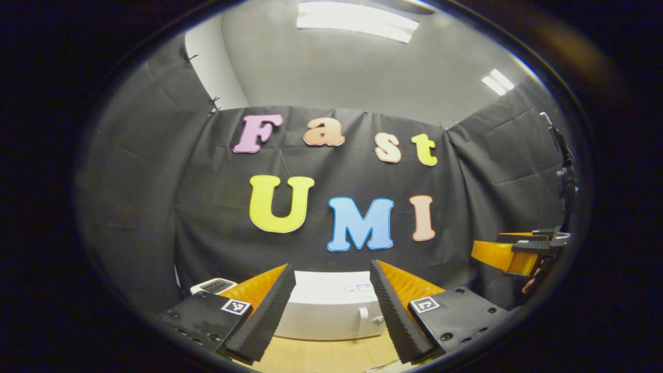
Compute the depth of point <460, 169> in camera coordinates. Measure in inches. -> 39.5
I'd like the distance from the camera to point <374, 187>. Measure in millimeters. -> 944
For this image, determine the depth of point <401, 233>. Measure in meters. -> 0.862
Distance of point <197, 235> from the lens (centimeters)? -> 63.6
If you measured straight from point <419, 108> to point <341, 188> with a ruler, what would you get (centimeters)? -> 229.6
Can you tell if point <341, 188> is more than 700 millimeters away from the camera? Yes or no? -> yes
